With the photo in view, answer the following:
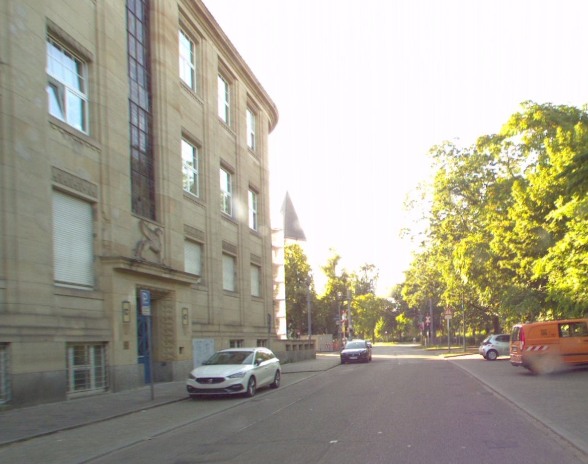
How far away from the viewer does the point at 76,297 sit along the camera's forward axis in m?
15.6

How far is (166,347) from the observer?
1939 cm

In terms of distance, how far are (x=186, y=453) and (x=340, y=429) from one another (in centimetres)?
241

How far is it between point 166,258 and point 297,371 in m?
8.40

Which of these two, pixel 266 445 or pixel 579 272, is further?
pixel 579 272

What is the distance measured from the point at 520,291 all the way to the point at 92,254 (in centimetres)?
1957

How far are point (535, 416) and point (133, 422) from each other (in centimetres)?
843

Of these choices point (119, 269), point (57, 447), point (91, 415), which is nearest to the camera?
point (57, 447)

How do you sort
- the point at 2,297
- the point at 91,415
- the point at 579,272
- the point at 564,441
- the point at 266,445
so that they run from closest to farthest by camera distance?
the point at 564,441
the point at 266,445
the point at 91,415
the point at 2,297
the point at 579,272

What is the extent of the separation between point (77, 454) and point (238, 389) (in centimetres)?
625

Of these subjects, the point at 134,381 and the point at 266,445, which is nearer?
the point at 266,445

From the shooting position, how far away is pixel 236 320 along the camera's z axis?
2550 centimetres

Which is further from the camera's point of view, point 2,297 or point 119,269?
point 119,269

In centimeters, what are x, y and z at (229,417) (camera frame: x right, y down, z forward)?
(-137, 397, 1068)

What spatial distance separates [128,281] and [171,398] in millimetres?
4361

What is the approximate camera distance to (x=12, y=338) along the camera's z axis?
1319cm

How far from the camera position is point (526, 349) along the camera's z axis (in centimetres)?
1536

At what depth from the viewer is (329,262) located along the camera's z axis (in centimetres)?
7900

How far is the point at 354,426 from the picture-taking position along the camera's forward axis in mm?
7971

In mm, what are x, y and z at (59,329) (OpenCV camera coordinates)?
(-5888, 2679, 14552)

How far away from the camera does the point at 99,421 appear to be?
1122cm

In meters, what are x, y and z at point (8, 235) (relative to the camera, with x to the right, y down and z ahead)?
(-6.42, 0.30, 13.93)

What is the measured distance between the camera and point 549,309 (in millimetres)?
24198
